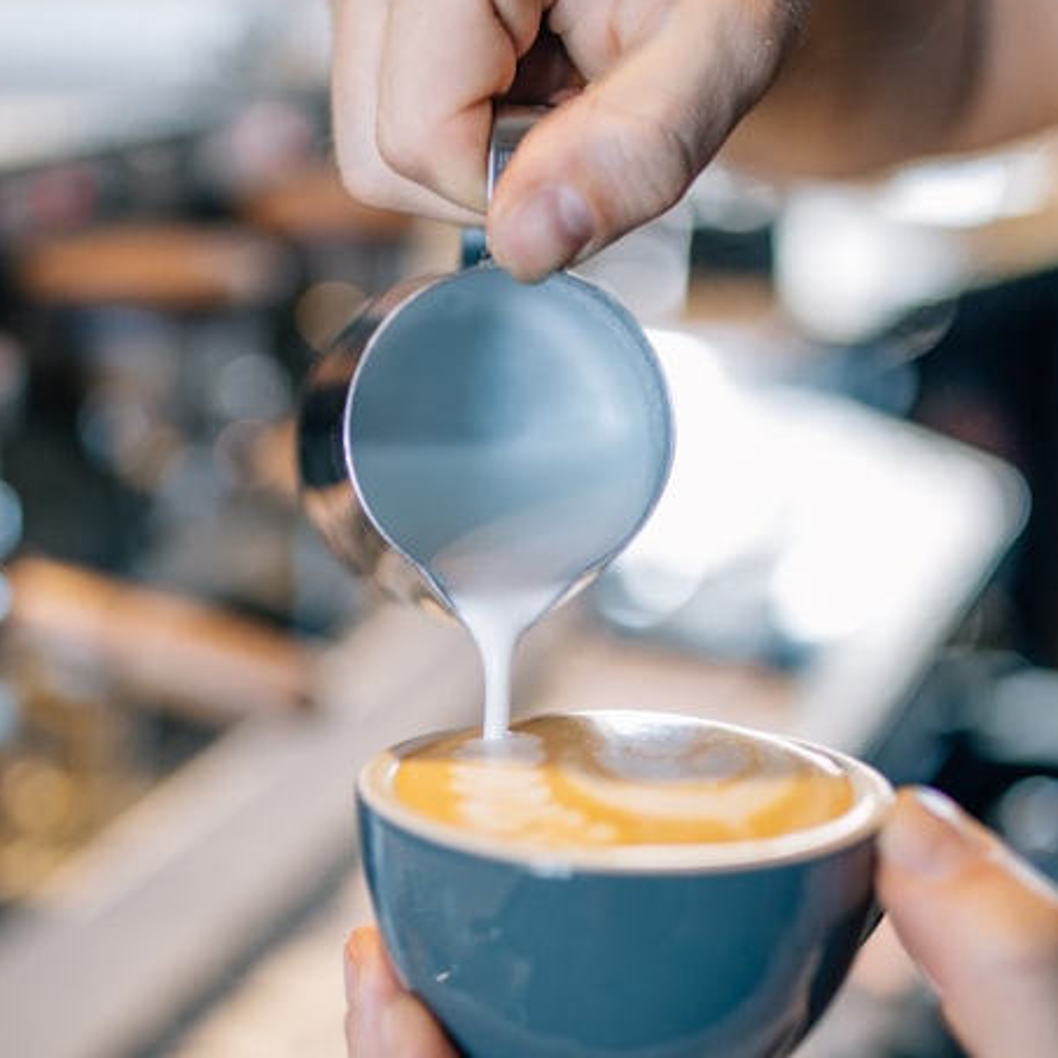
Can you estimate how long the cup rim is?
9.3 centimeters
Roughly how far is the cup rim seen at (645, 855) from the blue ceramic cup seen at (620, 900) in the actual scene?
0.9 centimeters
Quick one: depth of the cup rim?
53.1 centimeters
